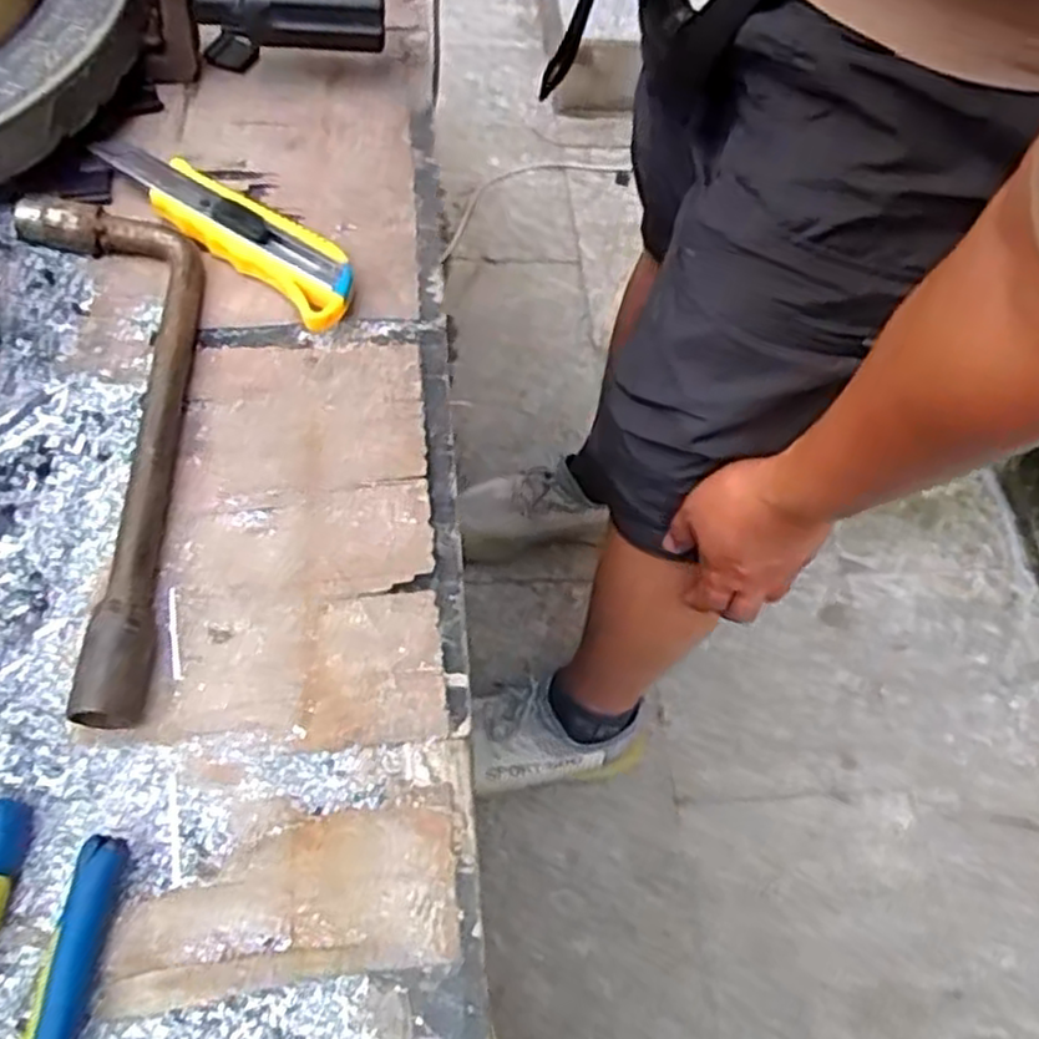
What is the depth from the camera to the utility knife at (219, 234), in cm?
43.0
